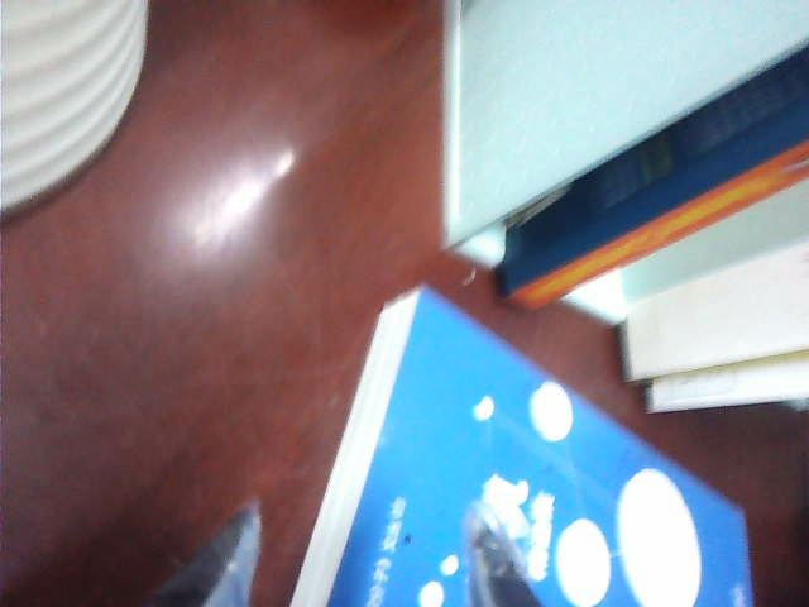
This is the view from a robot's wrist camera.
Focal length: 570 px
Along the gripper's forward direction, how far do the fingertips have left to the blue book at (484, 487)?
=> 0.068 metres
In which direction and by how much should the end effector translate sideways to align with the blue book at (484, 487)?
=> right by 0.031 metres
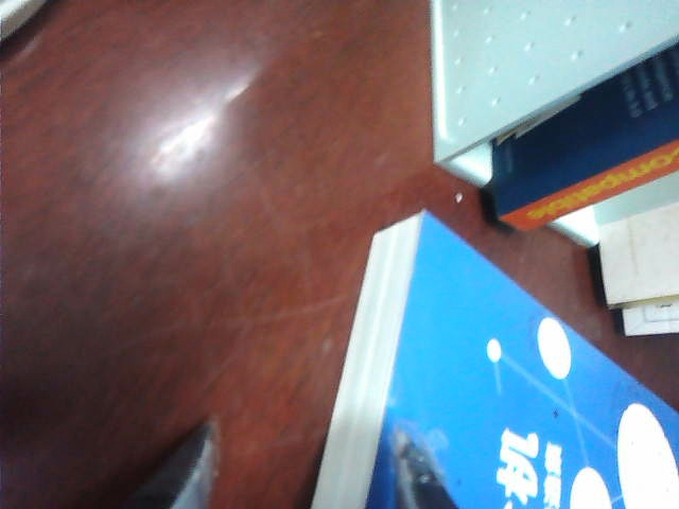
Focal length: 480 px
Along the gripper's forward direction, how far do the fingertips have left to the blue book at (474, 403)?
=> 0.026 metres
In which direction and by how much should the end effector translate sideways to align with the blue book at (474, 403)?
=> right by 0.042 metres
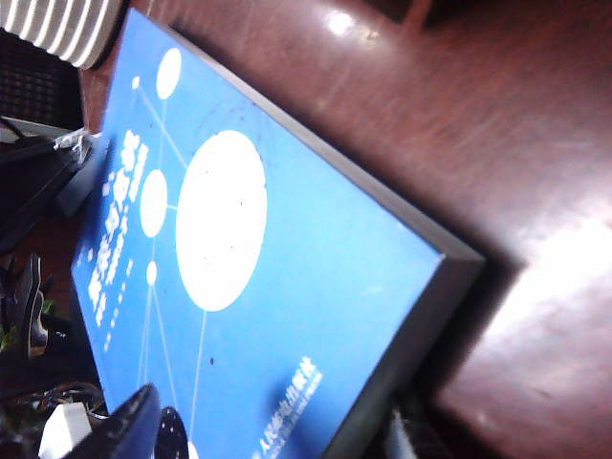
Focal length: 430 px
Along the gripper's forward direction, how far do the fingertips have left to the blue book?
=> 0.029 metres
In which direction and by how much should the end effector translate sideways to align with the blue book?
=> left by 0.007 metres
